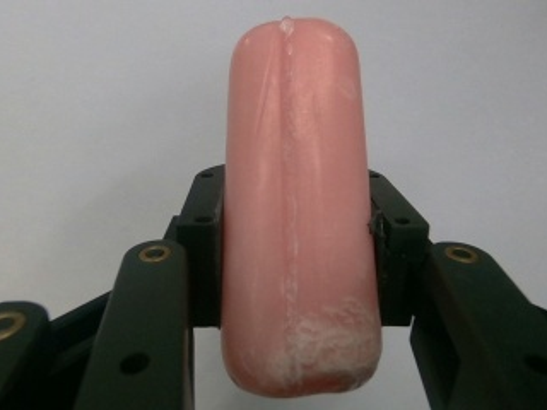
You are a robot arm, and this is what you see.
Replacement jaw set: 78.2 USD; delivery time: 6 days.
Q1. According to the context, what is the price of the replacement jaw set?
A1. The replacement jaw set costs 78.2 USD.

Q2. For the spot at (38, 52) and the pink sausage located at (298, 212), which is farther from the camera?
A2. The spot at (38, 52) sits farther back.

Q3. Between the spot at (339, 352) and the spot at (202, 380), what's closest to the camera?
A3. The spot at (339, 352) is closer to the camera.

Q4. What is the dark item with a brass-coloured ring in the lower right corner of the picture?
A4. Part of the gripper

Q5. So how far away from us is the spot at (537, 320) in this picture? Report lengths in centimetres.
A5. I'd say 6.0 centimeters.

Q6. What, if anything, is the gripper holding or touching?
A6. The gripper is holding a smooth, pink, rounded object that resembles a sausage.

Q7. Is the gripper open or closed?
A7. The gripper is partly open, with its jaws closed around an object.

